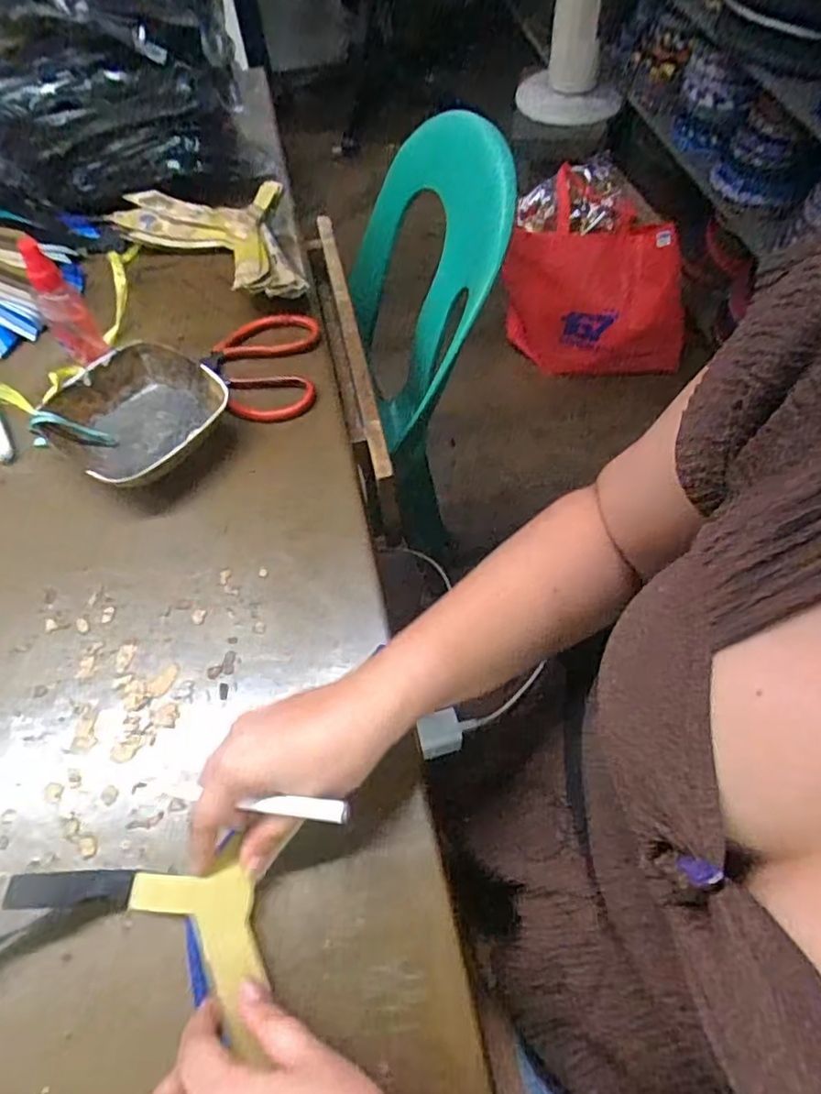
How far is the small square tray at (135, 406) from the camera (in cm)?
51.4
